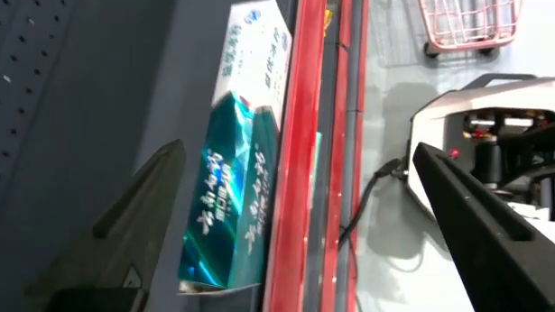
Say the depth of the toothpaste box at (235, 175). The toothpaste box at (235, 175) is at a depth of 19.0 centimeters.
Find which of the spot at (131, 107) and the spot at (238, 18) lies farther from the camera. Ranking the spot at (131, 107) and the spot at (238, 18) by depth, the farther comes out as the spot at (131, 107).
Judging by depth only, is the spot at (370, 9) nearer to the viewer than the spot at (374, 200)? nope
Compute the depth of the spot at (407, 50) in camera coordinates. The depth of the spot at (407, 50) is 125.4 centimeters.
